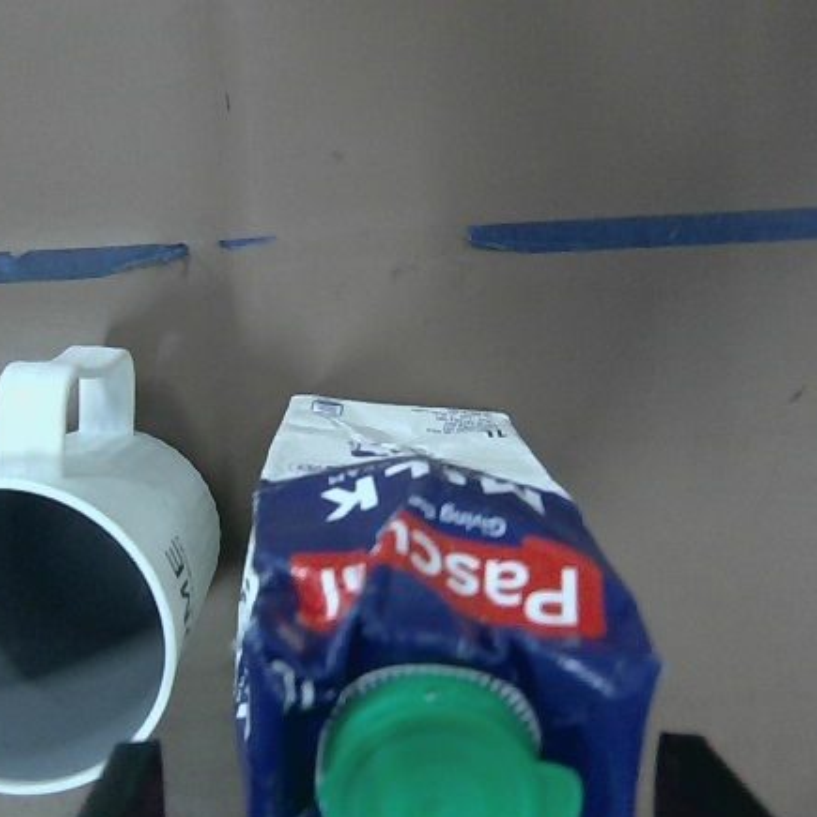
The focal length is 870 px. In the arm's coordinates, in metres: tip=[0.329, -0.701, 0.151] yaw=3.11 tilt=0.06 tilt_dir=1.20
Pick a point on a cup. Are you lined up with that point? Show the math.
Cup: at (25, 601)
Where the gripper would land: (384, 552)
Gap right in the picture ≈ -0.121 m
Gap up in the picture ≈ -0.011 m
Picture right, in the arm's axes = (cos(yaw), sin(yaw)) = (cos(3.11), sin(3.11)) = (-1.000, 0.032)
Picture up, in the arm's axes = (-sin(yaw), cos(yaw)) = (-0.032, -1.000)
Move = gap right · picture right + gap up · picture up = -0.121 · (-1.000, 0.032) + (-0.011) · (-0.032, -1.000) = (0.121, 0.007) m
Goal = tip + move = (0.329, -0.701) + (0.121, 0.007) = (0.450, -0.694) m
Distance to move = √(0.121² + 0.007²) = 0.121 m
Lined up (within 0.02 m)? 0.121 ≥ 0.02, so no
